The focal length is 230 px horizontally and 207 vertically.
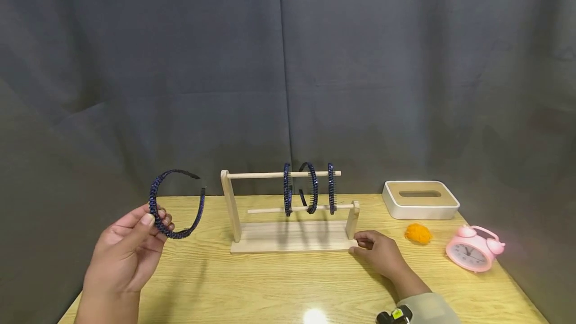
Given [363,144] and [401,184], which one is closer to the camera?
[363,144]

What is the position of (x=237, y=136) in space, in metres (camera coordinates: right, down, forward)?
(-0.137, -0.078, 0.626)

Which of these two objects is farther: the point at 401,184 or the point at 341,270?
the point at 401,184

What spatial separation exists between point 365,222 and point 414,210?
14.0cm

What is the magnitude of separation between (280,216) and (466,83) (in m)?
0.59

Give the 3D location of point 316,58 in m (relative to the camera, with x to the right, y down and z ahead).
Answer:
(0.065, -0.249, 0.491)

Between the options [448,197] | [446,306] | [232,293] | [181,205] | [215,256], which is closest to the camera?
[446,306]

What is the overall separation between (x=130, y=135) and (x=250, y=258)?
19.08 inches

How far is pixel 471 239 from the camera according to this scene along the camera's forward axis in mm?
515

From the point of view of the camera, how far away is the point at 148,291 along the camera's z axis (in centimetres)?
52.4

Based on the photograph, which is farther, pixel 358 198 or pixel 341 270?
pixel 358 198

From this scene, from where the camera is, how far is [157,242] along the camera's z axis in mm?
360

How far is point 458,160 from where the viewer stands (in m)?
0.64

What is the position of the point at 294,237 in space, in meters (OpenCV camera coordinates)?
(0.023, 0.225, 0.615)

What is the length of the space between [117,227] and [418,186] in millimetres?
751

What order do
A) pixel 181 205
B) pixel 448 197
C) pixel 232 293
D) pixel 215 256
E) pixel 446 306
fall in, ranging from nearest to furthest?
pixel 446 306, pixel 232 293, pixel 215 256, pixel 448 197, pixel 181 205

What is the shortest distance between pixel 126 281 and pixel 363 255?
467 millimetres

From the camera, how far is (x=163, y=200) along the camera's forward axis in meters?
0.75

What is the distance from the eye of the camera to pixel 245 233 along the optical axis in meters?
0.63

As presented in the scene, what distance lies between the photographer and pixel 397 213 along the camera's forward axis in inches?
25.66

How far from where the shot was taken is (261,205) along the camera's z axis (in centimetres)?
73.4

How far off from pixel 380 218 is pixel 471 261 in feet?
0.73

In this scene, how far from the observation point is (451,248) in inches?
21.63
